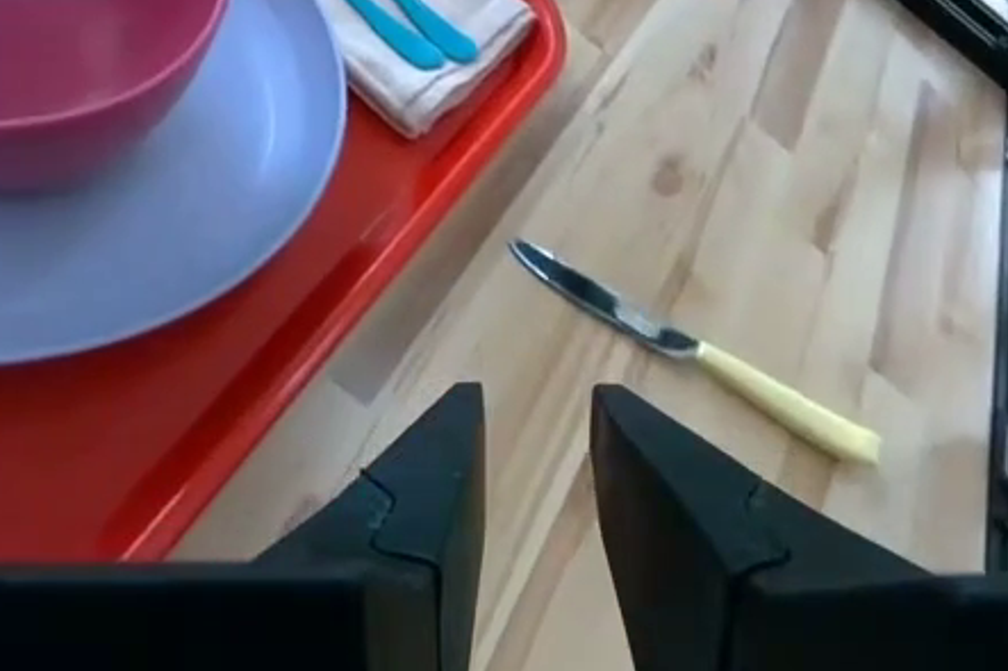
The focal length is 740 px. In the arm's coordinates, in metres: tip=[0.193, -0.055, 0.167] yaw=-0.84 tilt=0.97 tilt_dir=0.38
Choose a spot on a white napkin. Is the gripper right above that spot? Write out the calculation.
White napkin: at (412, 96)
Spot straight below the gripper: (274, 593)
Gap right in the image ≈ 0.029 m
Gap up in the image ≈ 0.220 m
Image right, in the arm's axes = (cos(yaw), sin(yaw)) = (cos(-0.84), sin(-0.84)) = (0.667, -0.745)
Image up, in the arm's axes = (-sin(yaw), cos(yaw)) = (0.745, 0.667)
Move = gap right × image right + gap up × image up = 0.029 × (0.667, -0.745) + 0.220 × (0.745, 0.667) = (0.183, 0.125) m
Target = tip + move = (0.193, -0.055) + (0.183, 0.125) = (0.376, 0.070) m
Length of the move = √(0.183² + 0.125²) = 0.222 m
Lined up (within 0.02 m)? 0.222 ≥ 0.02, so no
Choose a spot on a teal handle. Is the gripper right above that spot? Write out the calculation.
Teal handle: at (463, 51)
Spot straight below the gripper: (274, 593)
Gap right in the image ≈ 0.056 m
Gap up in the image ≈ 0.266 m
Image right, in the arm's axes = (cos(yaw), sin(yaw)) = (cos(-0.84), sin(-0.84)) = (0.667, -0.745)
Image up, in the arm's axes = (-sin(yaw), cos(yaw)) = (0.745, 0.667)
Move = gap right × image right + gap up × image up = 0.056 × (0.667, -0.745) + 0.266 × (0.745, 0.667) = (0.236, 0.136) m
Target = tip + move = (0.193, -0.055) + (0.236, 0.136) = (0.429, 0.081) m
Length of the move = √(0.236² + 0.136²) = 0.272 m
Lined up (within 0.02 m)? 0.272 ≥ 0.02, so no
